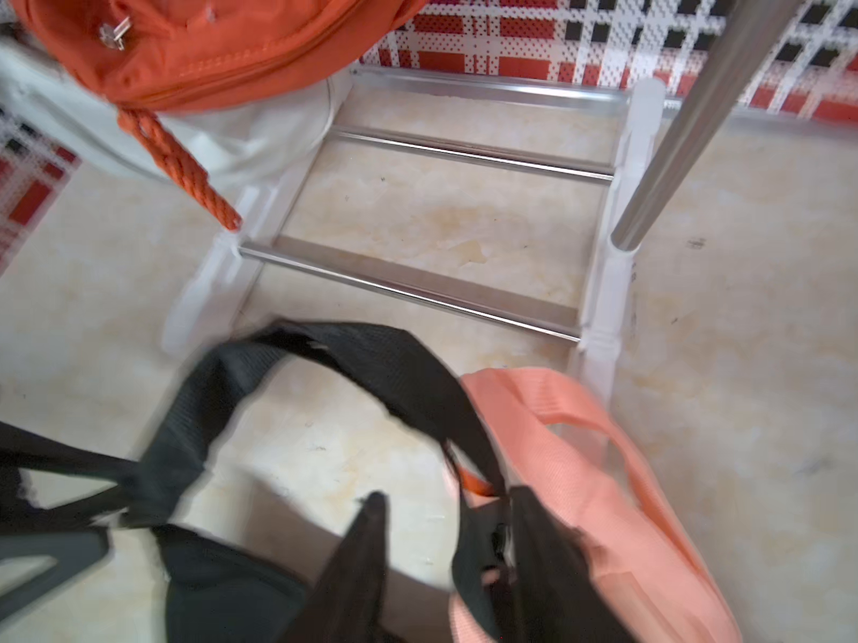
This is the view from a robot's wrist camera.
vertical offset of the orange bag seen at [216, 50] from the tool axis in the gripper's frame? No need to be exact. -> Move 12 centimetres up.
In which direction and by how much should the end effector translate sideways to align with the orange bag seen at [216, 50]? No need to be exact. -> Probably 12 centimetres to the left.
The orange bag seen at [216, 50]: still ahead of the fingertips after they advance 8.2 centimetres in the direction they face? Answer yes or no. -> yes
